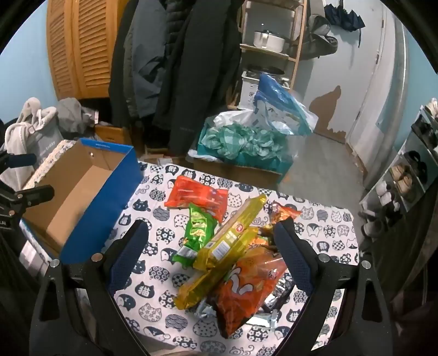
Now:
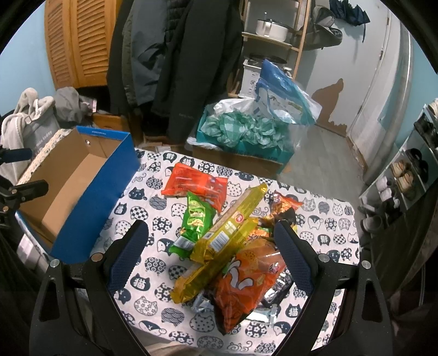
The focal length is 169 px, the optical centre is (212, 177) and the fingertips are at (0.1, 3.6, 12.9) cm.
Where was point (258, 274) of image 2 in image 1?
[258, 280]
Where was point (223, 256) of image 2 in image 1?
[225, 264]
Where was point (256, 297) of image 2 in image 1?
[256, 302]
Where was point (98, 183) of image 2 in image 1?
[103, 195]
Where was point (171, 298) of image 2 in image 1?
[174, 305]
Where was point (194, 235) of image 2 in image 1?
[197, 244]
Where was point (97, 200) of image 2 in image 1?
[102, 211]
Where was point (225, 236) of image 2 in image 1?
[226, 245]
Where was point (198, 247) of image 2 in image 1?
[200, 256]
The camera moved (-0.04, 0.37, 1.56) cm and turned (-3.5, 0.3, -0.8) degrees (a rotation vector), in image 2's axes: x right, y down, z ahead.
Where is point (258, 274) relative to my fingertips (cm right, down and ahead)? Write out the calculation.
In image 1: (258, 280)
Lens distortion: too large to triangulate
Depth by eye ≈ 19.1 cm
Right of the camera ≈ 6.1 cm
Down from the camera ≈ 12.9 cm
From the fingertips = (right, down, depth) − fingertips = (6.1, 12.9, 19.1) − (0.1, 3.6, 12.9) = (6.0, 9.3, 6.2) cm
Would the fingertips close on that exact spot? no
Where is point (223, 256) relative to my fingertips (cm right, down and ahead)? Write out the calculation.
In image 1: (225, 264)
Lens distortion: too large to triangulate
Depth by eye ≈ 26.3 cm
Right of the camera ≈ 2.0 cm
Down from the camera ≈ 13.4 cm
From the fingertips = (right, down, depth) − fingertips = (2.0, 13.4, 26.3) − (0.1, 3.6, 12.9) = (1.9, 9.8, 13.4) cm
Would the fingertips close on that exact spot? no
